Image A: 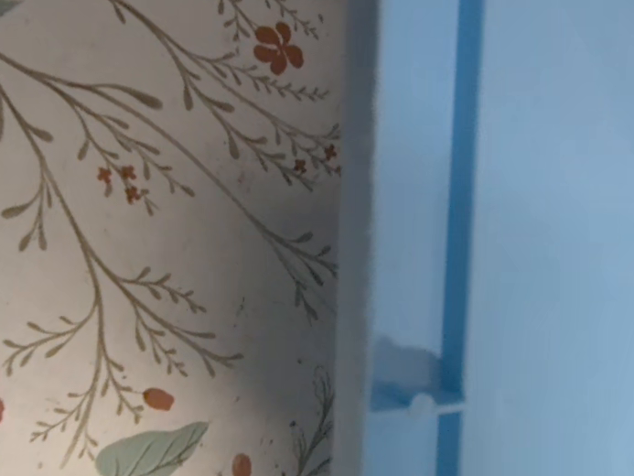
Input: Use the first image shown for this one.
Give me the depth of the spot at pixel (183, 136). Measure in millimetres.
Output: 187 mm
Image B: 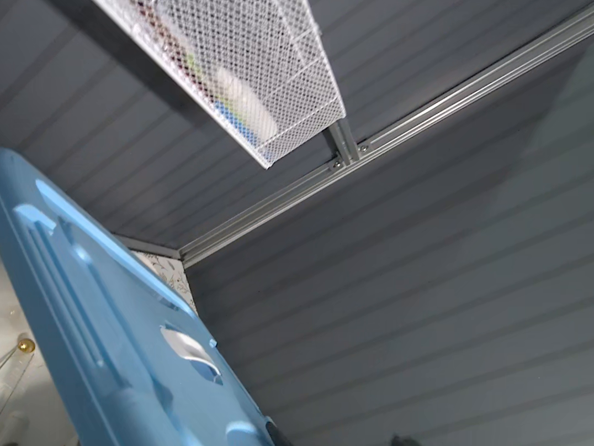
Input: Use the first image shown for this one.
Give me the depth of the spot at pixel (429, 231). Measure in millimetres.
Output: 94 mm
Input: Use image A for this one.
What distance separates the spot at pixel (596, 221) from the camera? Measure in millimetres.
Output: 106 mm
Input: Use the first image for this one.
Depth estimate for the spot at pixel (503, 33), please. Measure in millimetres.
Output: 101 mm
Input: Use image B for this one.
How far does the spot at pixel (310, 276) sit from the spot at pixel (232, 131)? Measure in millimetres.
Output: 523 mm
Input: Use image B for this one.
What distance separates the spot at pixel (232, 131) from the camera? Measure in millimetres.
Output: 371 mm
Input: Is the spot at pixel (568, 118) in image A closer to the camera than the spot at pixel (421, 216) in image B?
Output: yes
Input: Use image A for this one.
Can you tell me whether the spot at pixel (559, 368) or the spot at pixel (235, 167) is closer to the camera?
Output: the spot at pixel (559, 368)
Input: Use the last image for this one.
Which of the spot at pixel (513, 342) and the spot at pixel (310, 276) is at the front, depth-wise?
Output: the spot at pixel (513, 342)
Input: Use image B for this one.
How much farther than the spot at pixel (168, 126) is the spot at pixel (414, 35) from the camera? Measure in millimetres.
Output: 94 mm
